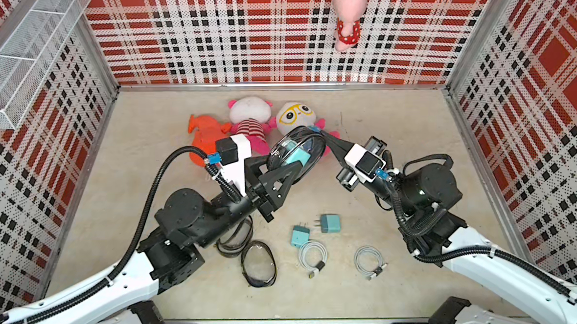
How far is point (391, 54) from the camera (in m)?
1.21
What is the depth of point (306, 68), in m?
1.26
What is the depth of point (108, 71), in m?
1.21
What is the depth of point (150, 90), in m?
1.28
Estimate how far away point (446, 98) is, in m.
1.23
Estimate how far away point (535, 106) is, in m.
0.90
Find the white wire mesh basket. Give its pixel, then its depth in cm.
(38, 37), 81.3 cm
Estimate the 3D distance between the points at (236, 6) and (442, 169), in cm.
74.3
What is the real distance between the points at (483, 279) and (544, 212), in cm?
50.7
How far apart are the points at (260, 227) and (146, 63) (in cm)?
67.6
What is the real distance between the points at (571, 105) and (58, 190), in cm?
127.1
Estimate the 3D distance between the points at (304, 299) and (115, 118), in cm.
79.6
